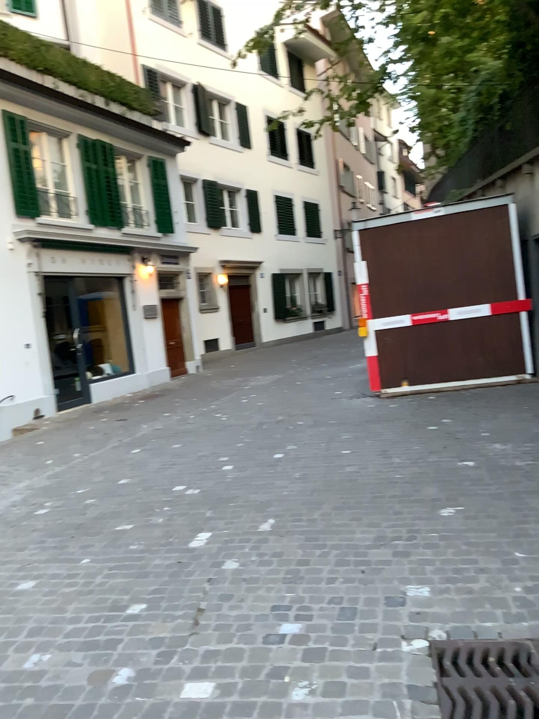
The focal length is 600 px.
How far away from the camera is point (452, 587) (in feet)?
9.12

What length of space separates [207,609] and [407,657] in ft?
3.22

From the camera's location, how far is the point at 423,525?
139 inches

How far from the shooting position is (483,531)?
333 cm

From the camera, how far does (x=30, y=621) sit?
9.66 ft

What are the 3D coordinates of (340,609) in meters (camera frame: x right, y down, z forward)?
(0.32, 1.16, 2.69)

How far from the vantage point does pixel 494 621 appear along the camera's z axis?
2496 millimetres

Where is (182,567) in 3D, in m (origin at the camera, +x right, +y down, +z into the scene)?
(-0.48, 1.21, 3.35)

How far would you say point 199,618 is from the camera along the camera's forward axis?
277 cm

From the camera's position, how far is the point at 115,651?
8.50 ft

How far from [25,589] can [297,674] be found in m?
1.79

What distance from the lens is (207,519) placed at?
13.5 ft

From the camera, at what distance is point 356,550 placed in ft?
10.8

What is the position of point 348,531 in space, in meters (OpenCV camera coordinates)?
(0.48, 1.08, 3.60)
